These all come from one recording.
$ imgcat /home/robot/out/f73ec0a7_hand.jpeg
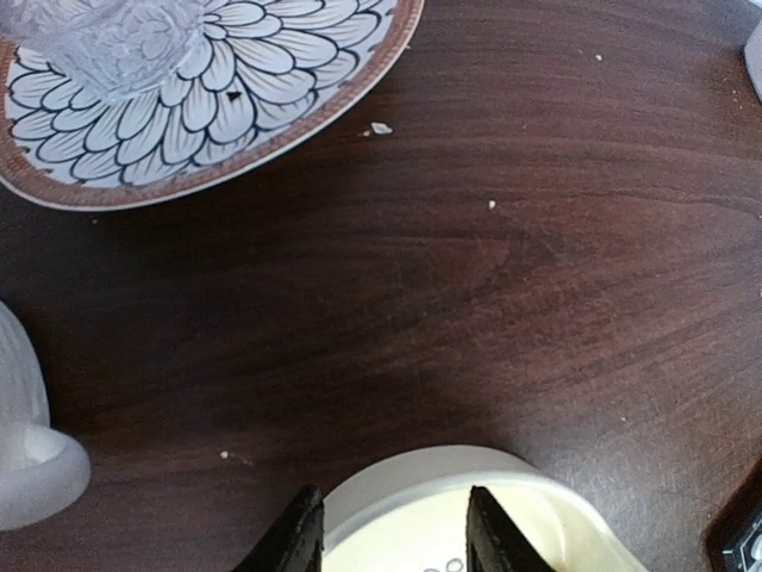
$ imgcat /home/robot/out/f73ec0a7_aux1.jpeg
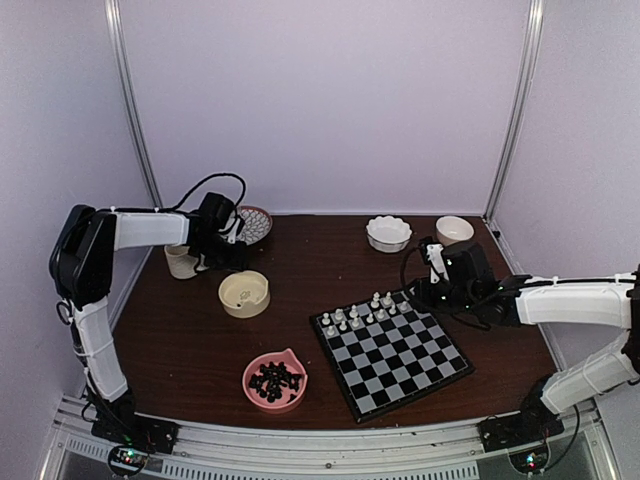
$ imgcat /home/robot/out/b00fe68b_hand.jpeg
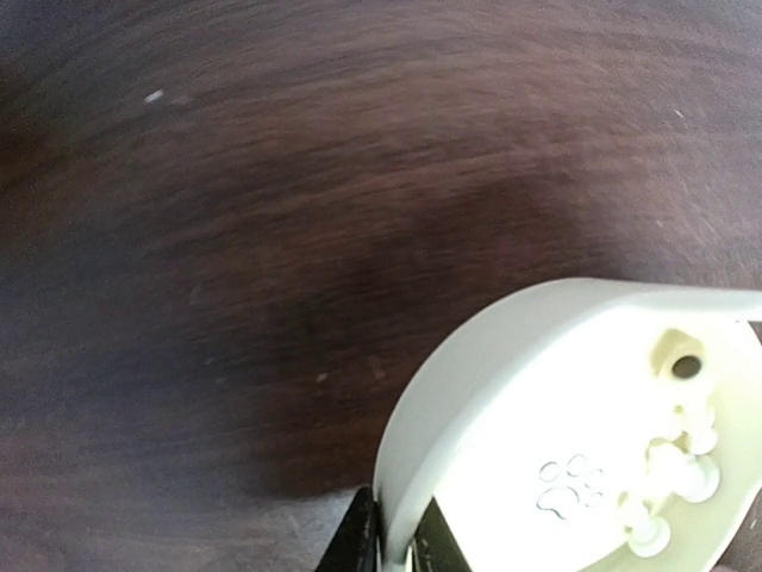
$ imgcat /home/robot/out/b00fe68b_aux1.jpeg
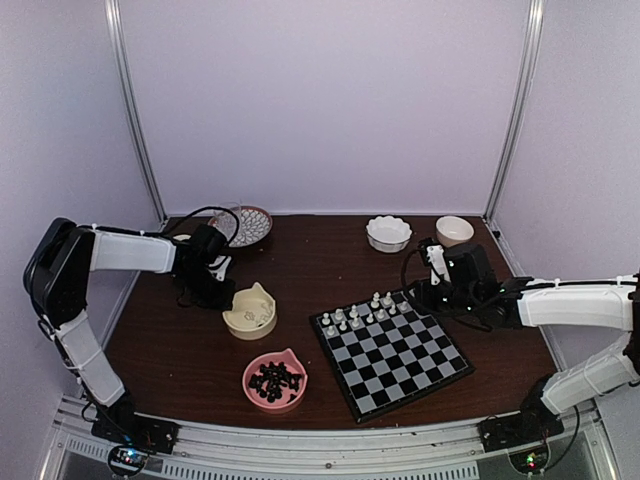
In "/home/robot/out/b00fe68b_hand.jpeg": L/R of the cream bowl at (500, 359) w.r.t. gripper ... right
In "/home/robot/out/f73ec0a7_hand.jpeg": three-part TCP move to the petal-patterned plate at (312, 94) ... left by 3.1 cm / up by 9.9 cm / forward by 8.5 cm
